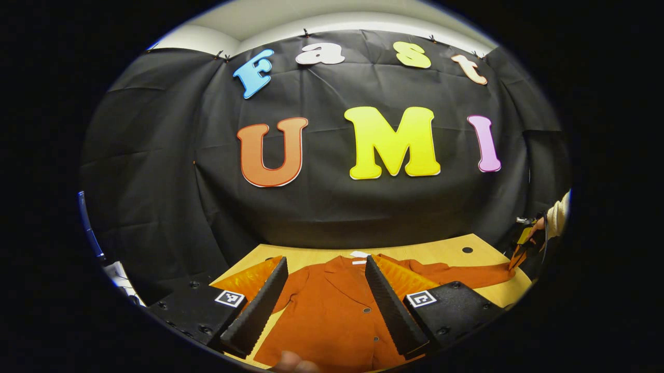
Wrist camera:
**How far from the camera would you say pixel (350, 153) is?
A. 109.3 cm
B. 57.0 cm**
B

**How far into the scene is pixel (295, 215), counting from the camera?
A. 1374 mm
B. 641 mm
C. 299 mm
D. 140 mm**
B

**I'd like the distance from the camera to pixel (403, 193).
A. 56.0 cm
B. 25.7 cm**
A

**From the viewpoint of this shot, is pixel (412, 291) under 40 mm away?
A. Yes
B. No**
B

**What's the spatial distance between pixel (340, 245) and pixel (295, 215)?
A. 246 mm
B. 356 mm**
A

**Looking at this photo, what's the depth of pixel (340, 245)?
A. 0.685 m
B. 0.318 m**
A

